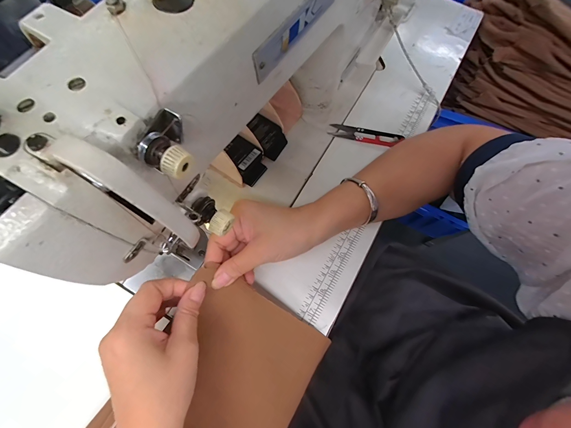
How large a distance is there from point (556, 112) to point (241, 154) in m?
0.563

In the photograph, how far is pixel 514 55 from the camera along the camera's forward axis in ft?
1.467

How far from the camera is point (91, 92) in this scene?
12.6 centimetres

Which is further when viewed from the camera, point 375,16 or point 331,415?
point 331,415

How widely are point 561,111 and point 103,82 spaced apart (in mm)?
677

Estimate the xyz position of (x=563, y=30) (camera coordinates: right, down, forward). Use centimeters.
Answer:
(43.3, -28.6, 41.9)

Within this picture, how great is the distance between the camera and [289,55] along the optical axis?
0.205 metres

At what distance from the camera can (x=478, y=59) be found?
485mm

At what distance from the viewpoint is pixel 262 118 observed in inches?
14.17

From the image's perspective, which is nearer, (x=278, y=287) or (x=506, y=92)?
(x=278, y=287)

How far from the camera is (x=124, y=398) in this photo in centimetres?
19.7

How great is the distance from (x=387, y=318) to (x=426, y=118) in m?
0.329

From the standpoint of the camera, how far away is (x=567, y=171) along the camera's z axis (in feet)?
0.771

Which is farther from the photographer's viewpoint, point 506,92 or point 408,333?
point 506,92

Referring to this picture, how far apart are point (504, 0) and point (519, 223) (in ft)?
1.483

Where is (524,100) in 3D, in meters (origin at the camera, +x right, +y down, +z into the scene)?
(0.433, -0.205, 0.487)

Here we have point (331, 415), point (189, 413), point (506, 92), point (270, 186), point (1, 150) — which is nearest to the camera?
point (1, 150)

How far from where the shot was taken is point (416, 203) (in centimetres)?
31.7

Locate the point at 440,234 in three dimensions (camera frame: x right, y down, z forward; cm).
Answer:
(52.2, 6.8, 90.7)

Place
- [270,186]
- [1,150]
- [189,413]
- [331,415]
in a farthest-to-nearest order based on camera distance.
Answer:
[331,415] → [270,186] → [189,413] → [1,150]

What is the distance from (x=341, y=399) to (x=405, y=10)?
26.15 inches

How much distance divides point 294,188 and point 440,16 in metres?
0.418

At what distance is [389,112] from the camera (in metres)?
0.392
